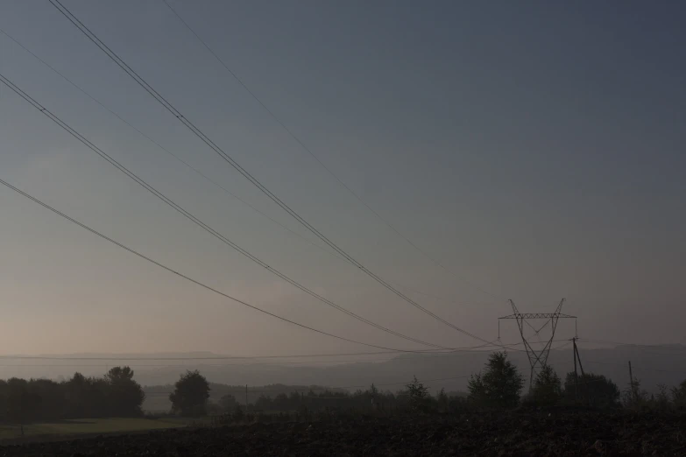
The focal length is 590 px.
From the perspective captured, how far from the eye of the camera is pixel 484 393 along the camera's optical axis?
57094 mm

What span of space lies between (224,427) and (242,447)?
12.8 metres

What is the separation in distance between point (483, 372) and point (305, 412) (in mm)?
20894

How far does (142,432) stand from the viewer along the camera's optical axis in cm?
4178

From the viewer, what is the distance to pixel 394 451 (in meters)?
27.4

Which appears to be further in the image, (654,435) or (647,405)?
(647,405)

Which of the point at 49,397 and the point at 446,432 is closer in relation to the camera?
the point at 446,432

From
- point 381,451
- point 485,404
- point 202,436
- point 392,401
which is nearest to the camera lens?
point 381,451

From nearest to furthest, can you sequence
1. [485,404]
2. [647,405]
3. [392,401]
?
[647,405] < [485,404] < [392,401]

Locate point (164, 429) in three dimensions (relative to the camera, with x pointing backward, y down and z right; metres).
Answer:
(-45.66, 15.43, -13.71)

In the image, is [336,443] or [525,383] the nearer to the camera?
[336,443]

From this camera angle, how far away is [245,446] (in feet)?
101

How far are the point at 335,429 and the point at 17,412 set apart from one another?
50196mm

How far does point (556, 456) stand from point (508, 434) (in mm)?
6127

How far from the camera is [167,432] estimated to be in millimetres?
39125

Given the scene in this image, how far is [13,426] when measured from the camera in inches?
2426

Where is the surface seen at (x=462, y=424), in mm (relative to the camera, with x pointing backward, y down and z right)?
(-35156, 11570, 7040)

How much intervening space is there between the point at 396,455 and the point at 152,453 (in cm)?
1198

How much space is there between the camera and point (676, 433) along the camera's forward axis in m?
26.7

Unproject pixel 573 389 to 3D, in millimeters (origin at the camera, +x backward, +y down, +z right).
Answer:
(-76375, 20637, 29577)

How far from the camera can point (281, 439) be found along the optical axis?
3316 centimetres

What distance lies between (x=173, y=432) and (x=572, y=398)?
41.9 m

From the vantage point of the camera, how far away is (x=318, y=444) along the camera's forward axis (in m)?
30.4
